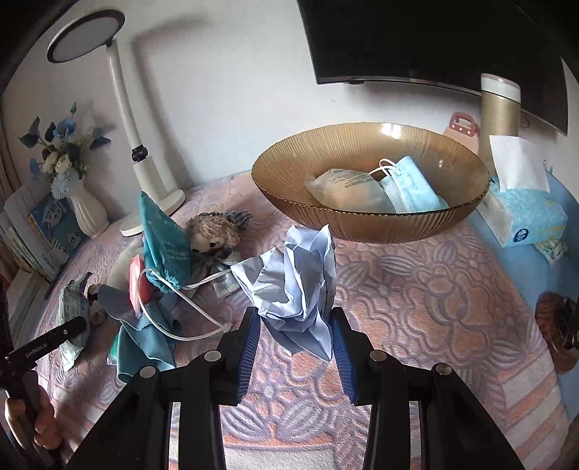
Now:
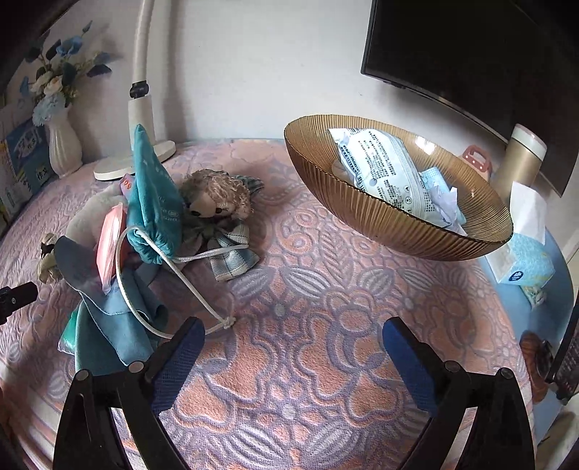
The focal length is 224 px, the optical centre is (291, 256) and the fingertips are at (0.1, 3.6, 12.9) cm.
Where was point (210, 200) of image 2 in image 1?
[203, 239]
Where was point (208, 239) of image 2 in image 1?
[210, 268]
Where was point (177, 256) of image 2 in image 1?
[186, 284]
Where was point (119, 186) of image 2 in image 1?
[140, 239]
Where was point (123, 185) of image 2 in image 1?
[143, 238]
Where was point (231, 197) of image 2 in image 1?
[218, 233]
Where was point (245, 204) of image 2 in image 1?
[231, 235]
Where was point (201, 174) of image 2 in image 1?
[194, 220]
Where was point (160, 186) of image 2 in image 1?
[169, 234]
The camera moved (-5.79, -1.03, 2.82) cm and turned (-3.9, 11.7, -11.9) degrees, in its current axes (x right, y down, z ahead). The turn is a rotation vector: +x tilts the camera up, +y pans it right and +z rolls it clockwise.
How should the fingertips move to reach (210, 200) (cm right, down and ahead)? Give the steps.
Match in image 1: (203, 239)
Lens distortion: small
With the camera's turn undone = (203, 239) rotated by (3.9, -11.7, 11.9) degrees = (152, 196)
Parallax in x = 152 − 210 = -58 px
Pixels from centre = 152 − 291 = -139 px
Depth = (focal length × move right − pixels from centre × move ahead) ÷ parallax = (224 × (-5.79) − (-139) × 2.82) ÷ (-58) = (-1296.96 − (-391.98)) ÷ (-58) = -904.98 ÷ (-58) = 15.6 cm
Right of the camera ≈ -6.1 cm
Down from the camera ≈ -4.2 cm
From the fingertips = (right, down, depth) − fingertips = (-6.1, -4.2, 15.6) − (0.1, 3.6, 12.9) = (-6.2, -7.8, 2.7) cm
If I closed now, would that point be between the fingertips? no
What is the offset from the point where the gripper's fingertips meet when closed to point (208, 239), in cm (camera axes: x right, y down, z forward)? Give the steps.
Match in image 1: (210, 268)
Lens distortion: small
With the camera's turn undone = (210, 268) rotated by (3.9, -11.7, 11.9) degrees = (154, 229)
Parallax in x = 154 − 208 = -54 px
Pixels from centre = 154 − 291 = -137 px
Depth = (focal length × move right − pixels from centre × move ahead) ÷ parallax = (224 × (-5.79) − (-137) × 2.82) ÷ (-54) = (-1296.96 − (-386.34)) ÷ (-54) = -910.62 ÷ (-54) = 16.9 cm
Right of the camera ≈ -6.6 cm
Down from the camera ≈ -1.4 cm
From the fingertips = (right, down, depth) − fingertips = (-6.6, -1.4, 16.9) − (0.1, 3.6, 12.9) = (-6.7, -5.0, 4.0) cm
If I closed now, would that point be between the fingertips? no
